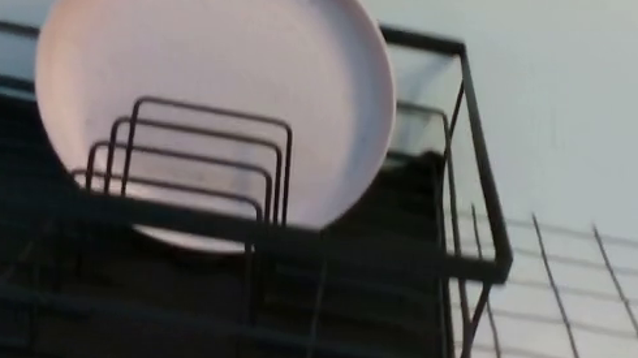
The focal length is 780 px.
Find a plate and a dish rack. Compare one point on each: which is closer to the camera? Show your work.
Plate: pixel (198, 18), depth ≈ 39.7 cm
Dish rack: pixel (311, 336), depth ≈ 35.9 cm
Comparison: 35.9 < 39.7
Closer to the camera: dish rack
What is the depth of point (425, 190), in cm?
48.6
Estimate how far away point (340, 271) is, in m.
0.41
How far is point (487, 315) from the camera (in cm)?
41.9
